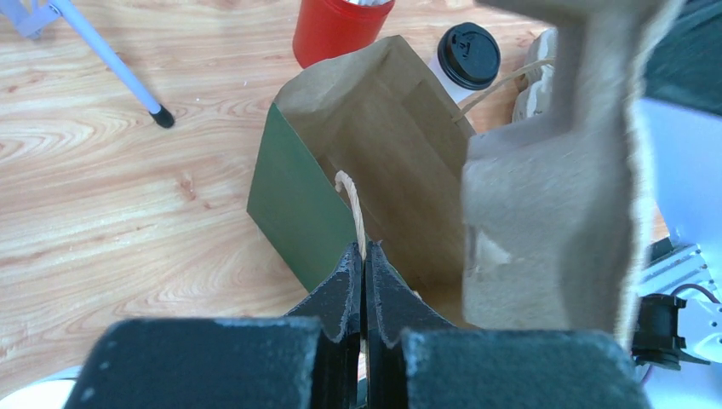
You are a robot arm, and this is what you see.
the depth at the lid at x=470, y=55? 18.5 in
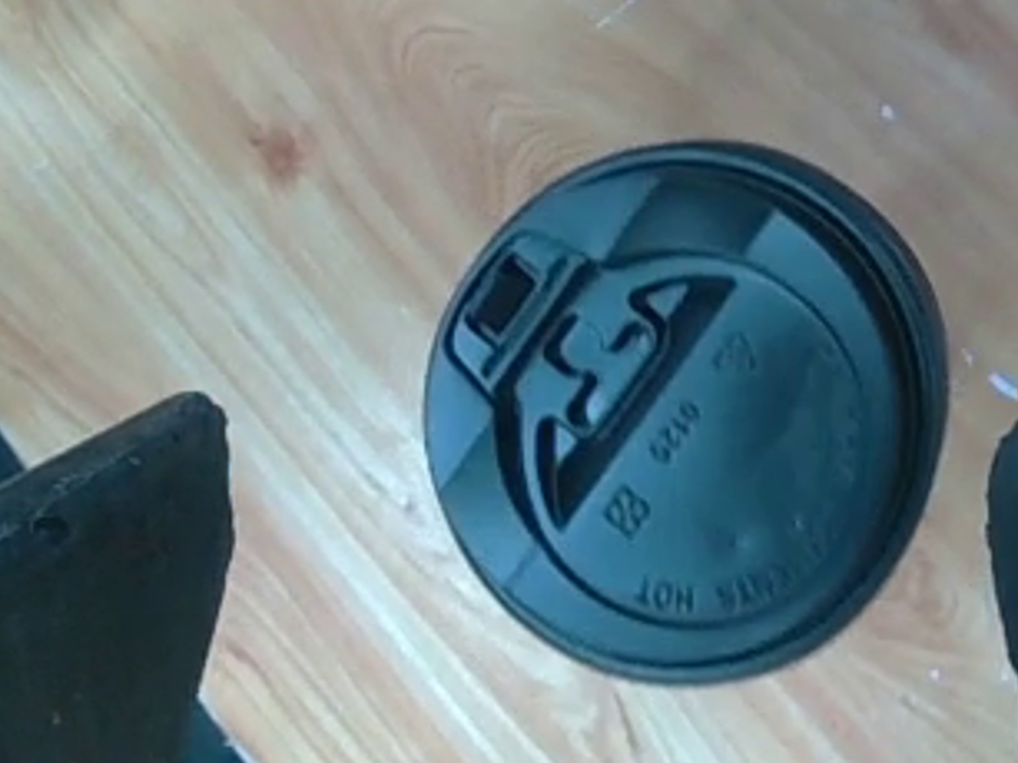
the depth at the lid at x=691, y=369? 8.8 in
